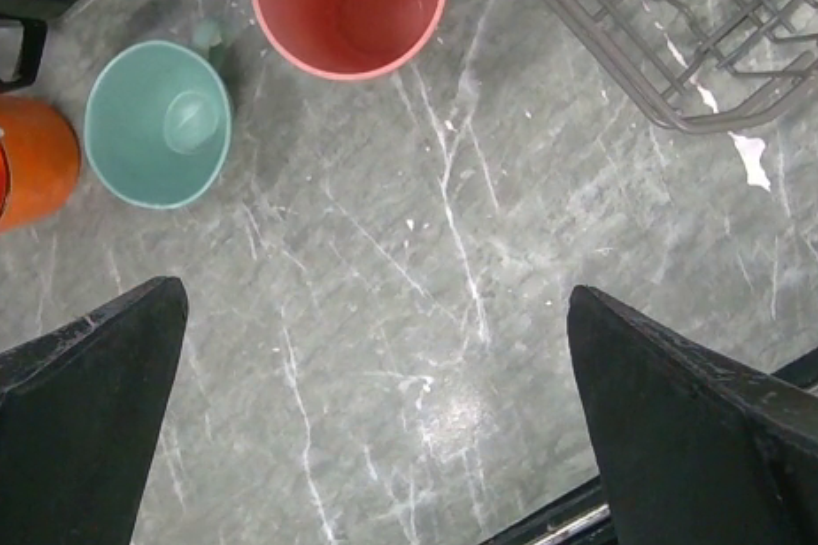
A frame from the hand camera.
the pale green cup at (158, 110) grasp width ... 9.1 cm
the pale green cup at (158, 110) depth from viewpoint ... 44.1 cm
